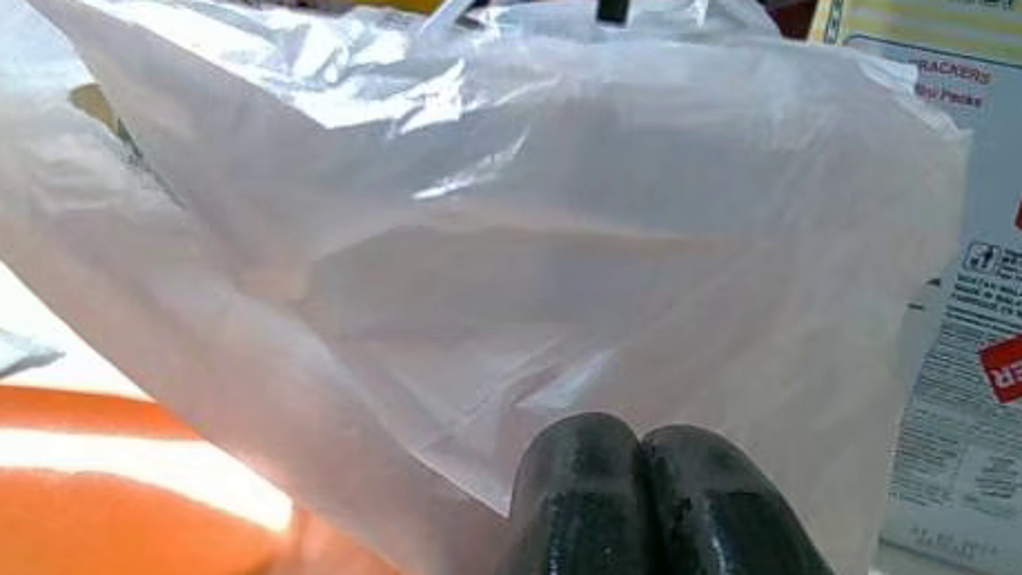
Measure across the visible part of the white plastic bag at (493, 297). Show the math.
Actual span ≈ 15.5 cm
Opposite edges: (13, 265), (897, 324)
Span in pixels = √((897 - 13)² + (324 - 265)²) = 886 px
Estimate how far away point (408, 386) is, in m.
0.15
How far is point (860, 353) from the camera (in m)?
0.15
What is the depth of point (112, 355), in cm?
16.7
